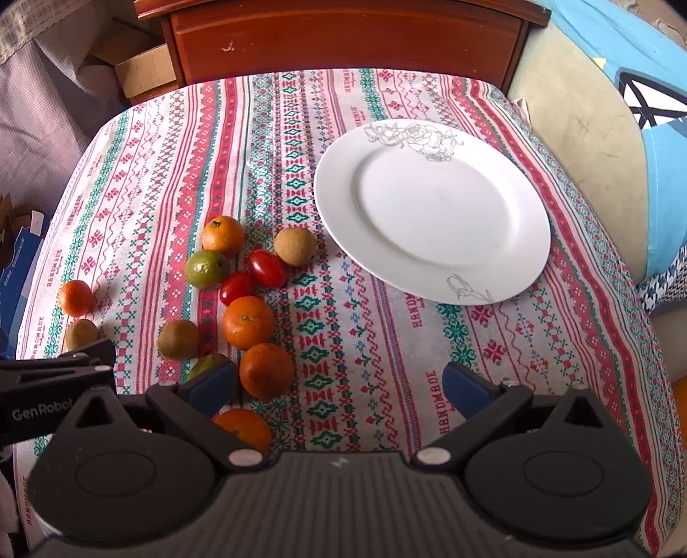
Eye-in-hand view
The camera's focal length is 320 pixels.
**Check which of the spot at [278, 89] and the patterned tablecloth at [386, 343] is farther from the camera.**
the spot at [278, 89]

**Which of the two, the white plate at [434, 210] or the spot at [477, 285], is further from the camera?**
the white plate at [434, 210]

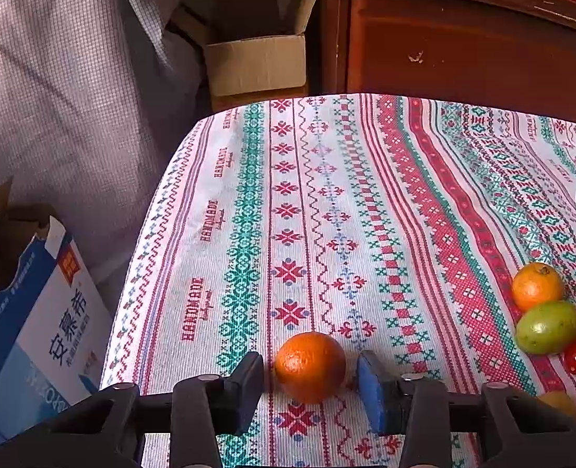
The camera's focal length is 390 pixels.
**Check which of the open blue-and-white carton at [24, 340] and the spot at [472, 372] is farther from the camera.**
the open blue-and-white carton at [24, 340]

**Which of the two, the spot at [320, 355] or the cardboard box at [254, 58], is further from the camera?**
the cardboard box at [254, 58]

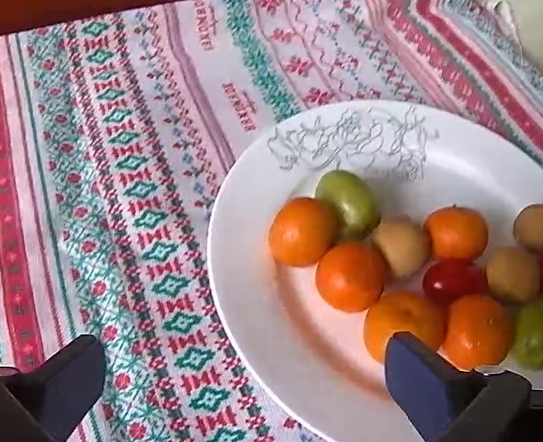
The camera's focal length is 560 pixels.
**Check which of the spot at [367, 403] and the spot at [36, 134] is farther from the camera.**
the spot at [36, 134]

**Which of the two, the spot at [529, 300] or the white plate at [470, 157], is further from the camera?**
the white plate at [470, 157]

